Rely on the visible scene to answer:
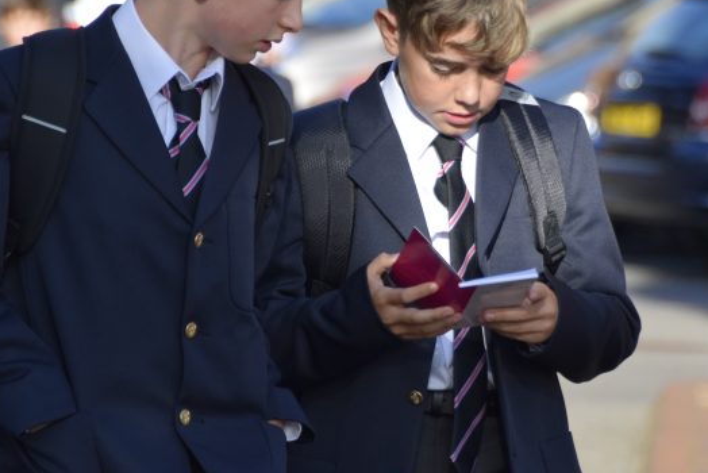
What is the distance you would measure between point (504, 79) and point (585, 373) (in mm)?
465

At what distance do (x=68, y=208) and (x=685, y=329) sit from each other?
535 inches

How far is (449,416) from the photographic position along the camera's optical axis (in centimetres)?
532

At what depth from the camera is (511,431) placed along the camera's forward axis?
5260 millimetres

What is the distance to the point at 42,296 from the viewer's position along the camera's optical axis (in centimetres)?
485

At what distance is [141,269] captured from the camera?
15.9 ft

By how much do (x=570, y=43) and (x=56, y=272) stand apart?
65.7 ft

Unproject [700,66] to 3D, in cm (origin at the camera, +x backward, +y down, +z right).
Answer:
(-2129, -101, 206)

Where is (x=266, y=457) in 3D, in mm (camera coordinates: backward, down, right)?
(-4970, 306, -121)

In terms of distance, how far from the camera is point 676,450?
12759 mm

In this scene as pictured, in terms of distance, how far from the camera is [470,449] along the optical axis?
5.28 meters

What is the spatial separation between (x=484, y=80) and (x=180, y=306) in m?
0.67

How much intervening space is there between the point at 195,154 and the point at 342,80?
20.3 m

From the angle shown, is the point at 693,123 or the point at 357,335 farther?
the point at 693,123

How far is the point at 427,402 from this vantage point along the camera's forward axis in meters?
5.31

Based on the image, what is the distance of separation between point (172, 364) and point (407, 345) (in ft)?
1.81

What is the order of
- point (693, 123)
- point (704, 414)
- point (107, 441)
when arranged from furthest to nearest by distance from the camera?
point (693, 123)
point (704, 414)
point (107, 441)

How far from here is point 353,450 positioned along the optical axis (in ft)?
17.3

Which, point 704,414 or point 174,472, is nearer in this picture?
point 174,472

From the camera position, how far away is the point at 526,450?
17.3 feet

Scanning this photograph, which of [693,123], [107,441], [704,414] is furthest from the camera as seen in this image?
[693,123]

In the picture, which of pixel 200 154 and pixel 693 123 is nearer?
pixel 200 154

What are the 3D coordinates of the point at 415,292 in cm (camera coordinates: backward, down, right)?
(-496, 8, 8)
